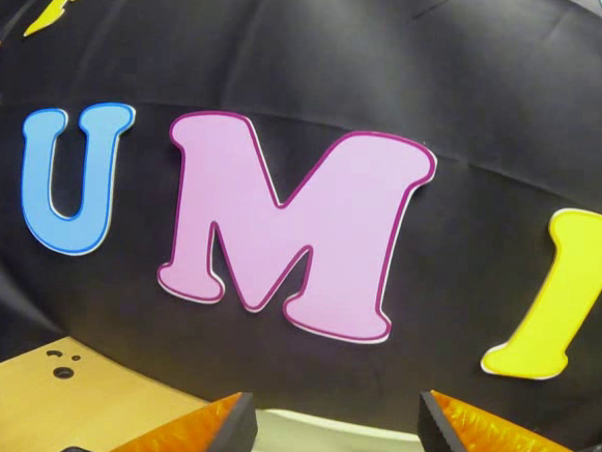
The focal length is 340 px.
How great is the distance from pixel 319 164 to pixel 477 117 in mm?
202

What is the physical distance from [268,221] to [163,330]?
31.3 centimetres

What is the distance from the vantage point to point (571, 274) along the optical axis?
1.053 feet

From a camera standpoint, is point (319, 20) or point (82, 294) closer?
point (319, 20)

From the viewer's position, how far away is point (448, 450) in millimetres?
81

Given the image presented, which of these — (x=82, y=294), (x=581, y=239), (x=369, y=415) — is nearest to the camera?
(x=581, y=239)

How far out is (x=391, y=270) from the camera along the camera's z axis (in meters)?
0.389

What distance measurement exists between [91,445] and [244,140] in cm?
63.2

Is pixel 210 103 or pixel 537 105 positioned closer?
pixel 537 105

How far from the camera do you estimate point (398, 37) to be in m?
0.349

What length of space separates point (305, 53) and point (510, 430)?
0.456 meters

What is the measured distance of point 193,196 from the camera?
0.434m

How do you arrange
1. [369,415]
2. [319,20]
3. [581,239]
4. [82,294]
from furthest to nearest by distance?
[82,294] → [369,415] → [319,20] → [581,239]

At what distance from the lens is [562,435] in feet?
1.201

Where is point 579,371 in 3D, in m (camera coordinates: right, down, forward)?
(0.442, 0.253, 0.339)

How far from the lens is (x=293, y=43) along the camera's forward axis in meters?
0.379

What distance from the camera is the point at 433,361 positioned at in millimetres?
402

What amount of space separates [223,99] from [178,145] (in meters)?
0.092

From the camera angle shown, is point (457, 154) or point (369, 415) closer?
point (457, 154)

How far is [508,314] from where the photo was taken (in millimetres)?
360

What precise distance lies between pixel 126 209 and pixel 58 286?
0.309 m

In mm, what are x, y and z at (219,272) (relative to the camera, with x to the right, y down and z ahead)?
(-115, 70, 450)

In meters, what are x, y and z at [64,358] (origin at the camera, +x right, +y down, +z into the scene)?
(-0.611, 0.345, 0.611)
